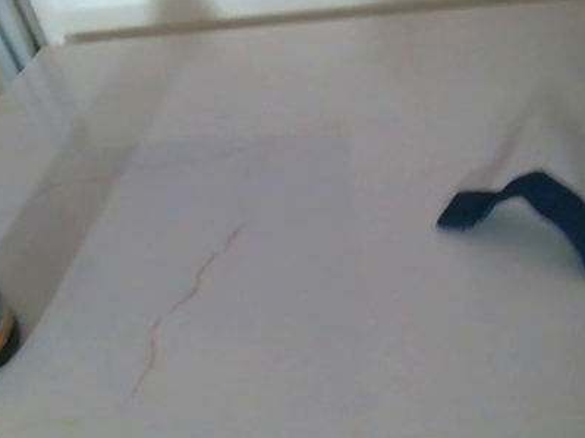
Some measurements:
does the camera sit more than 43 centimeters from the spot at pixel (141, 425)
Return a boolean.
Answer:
False
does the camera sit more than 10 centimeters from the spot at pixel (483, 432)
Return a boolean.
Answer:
True
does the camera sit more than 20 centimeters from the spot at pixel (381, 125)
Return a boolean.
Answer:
True
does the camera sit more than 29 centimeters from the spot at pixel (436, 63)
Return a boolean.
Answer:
True
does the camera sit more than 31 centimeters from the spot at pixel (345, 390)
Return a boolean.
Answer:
False
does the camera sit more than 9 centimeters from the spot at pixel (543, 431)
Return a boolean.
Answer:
True
